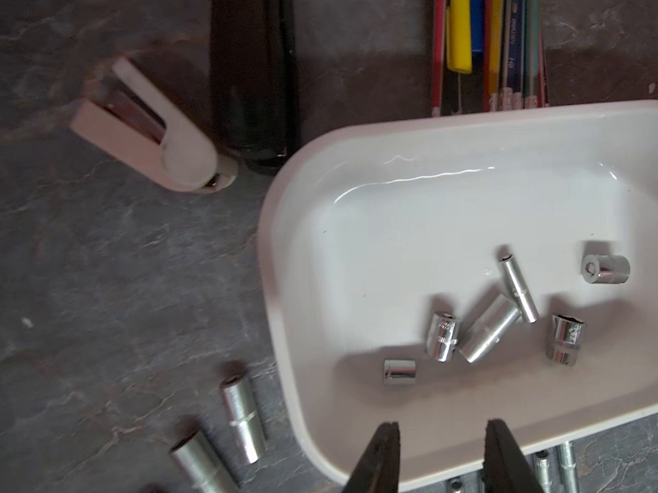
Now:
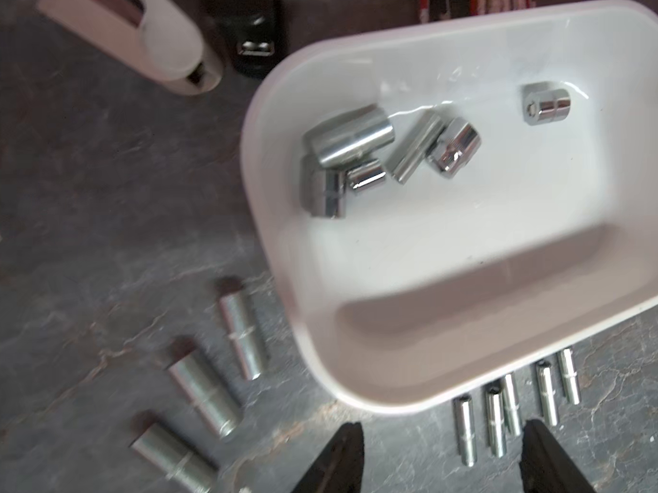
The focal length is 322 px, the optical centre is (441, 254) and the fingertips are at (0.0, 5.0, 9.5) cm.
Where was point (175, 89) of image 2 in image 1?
[192, 191]
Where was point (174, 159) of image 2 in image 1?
[189, 252]
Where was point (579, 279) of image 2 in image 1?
[586, 360]
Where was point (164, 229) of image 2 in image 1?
[176, 316]
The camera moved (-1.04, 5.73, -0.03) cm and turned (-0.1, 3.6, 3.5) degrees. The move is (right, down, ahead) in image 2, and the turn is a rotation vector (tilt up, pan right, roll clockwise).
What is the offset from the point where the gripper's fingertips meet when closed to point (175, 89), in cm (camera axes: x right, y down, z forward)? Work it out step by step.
Same point in image 1: (192, 191)
Lens distortion: small
With the camera's turn undone = (192, 191) rotated by (0.1, -3.6, -3.5) degrees = (154, 204)
Parallax in y = 204 - 89 = 115 px
Pixels from centre = 204 - 254 = -50 px
Depth = (focal length * move down - pixels from centre * move ahead) / parallax = (322 * 5.73 - (-50) * (-0.03)) / 115 = (1845.06 - 1.5) / 115 = 1843.56 / 115 = 16.0 cm
Right of the camera ~ -13.3 cm
Down from the camera ~ -7.8 cm
Offset = (right, down, depth) - fingertips = (-13.3, -7.8, 16.0) - (0.0, 5.0, 9.5) = (-13.3, -12.8, 6.5) cm
Would closing now pinch that exact spot? no
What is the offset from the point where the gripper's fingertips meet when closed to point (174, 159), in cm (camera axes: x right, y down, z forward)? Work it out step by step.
Same point in image 1: (189, 252)
Lens distortion: small
With the camera's turn undone = (189, 252) rotated by (0.1, -3.6, -3.5) degrees = (155, 268)
Parallax in y = 268 - 159 = 109 px
Pixels from centre = 268 - 254 = 14 px
Depth = (focal length * move down - pixels from centre * move ahead) / parallax = (322 * 5.73 - 14 * (-0.03)) / 109 = (1845.06 - (-0.42)) / 109 = 1845.48 / 109 = 16.9 cm
Right of the camera ~ -14.0 cm
Down from the camera ~ -4.7 cm
Offset = (right, down, depth) - fingertips = (-14.0, -4.7, 16.9) - (0.0, 5.0, 9.5) = (-14.0, -9.7, 7.4) cm
Would closing now pinch that exact spot? no
